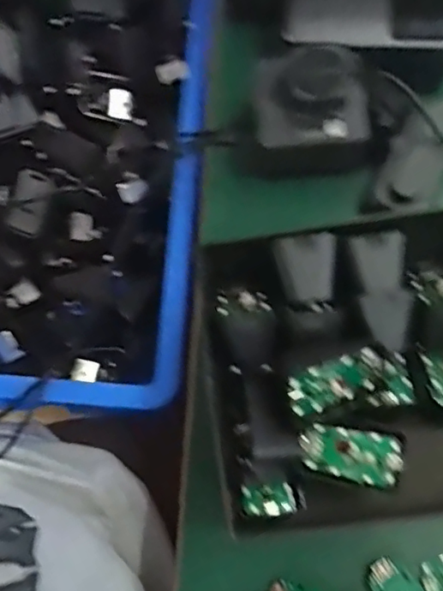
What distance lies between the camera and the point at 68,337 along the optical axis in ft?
1.916

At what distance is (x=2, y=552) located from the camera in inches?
9.46

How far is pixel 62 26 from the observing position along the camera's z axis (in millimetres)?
697

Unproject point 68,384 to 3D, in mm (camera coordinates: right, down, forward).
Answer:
(-121, 75, 453)

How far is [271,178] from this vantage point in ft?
1.539

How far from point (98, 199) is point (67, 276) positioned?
3.51 inches

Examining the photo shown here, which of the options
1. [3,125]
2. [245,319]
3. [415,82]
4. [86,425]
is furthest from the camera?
[3,125]

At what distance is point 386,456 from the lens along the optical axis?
35.4 centimetres

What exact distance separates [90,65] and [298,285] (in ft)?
1.334

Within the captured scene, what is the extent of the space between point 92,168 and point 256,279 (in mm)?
312

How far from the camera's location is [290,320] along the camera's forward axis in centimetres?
36.6

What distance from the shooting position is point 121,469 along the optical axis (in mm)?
468

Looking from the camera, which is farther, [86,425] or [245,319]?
[86,425]

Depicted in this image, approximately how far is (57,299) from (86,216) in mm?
94

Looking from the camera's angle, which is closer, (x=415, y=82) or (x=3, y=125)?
(x=415, y=82)

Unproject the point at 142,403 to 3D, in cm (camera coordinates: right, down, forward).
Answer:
(-6.3, 9.0, 45.1)

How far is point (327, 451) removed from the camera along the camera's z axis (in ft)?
1.188

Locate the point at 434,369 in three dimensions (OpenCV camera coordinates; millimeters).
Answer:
(146, 53, 382)

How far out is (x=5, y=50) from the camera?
1.575 ft

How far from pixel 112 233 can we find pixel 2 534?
0.411 m

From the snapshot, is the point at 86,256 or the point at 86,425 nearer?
the point at 86,425

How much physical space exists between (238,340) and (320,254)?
7.5 centimetres

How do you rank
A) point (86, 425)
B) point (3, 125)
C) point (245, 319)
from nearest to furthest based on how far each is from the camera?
1. point (245, 319)
2. point (86, 425)
3. point (3, 125)
